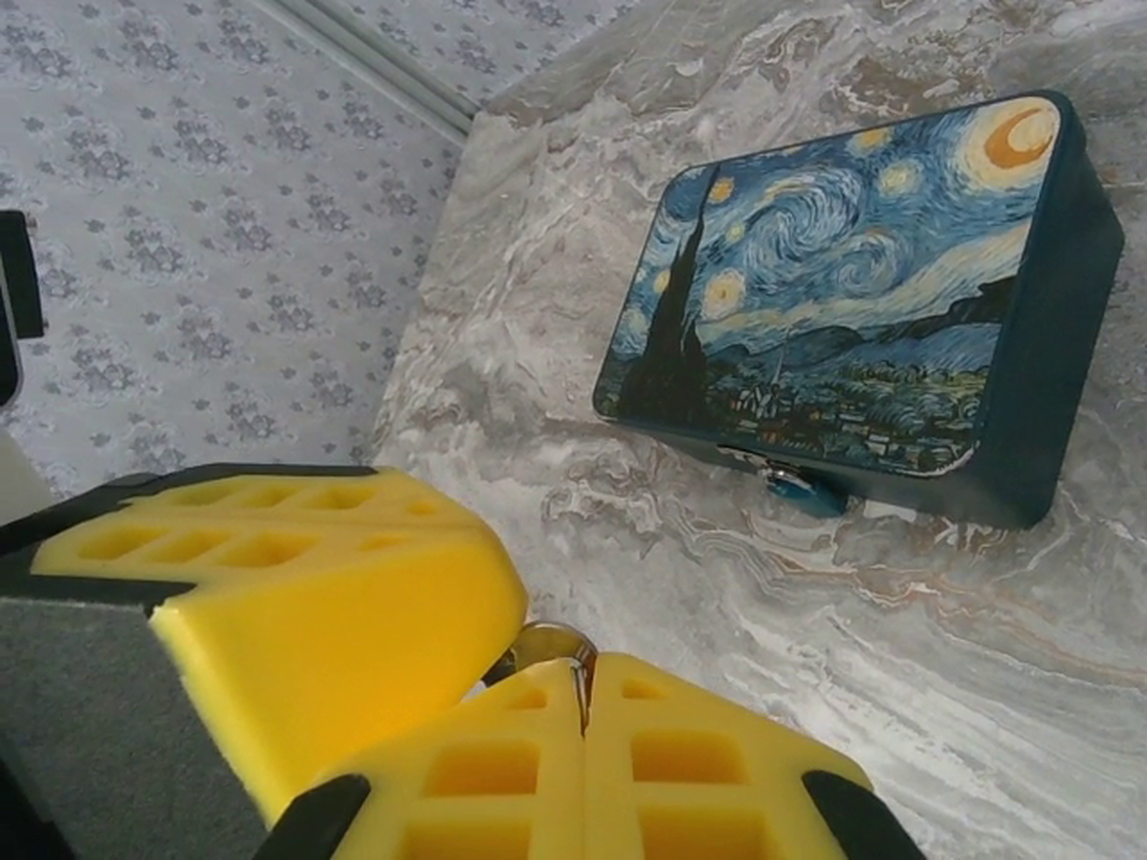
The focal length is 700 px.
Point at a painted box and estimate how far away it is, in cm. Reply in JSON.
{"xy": [843, 287], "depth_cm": 24.5}
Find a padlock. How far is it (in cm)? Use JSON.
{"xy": [800, 490], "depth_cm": 28.5}
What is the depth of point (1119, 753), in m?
0.209
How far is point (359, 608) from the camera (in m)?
0.082
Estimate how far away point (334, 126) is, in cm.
70.3
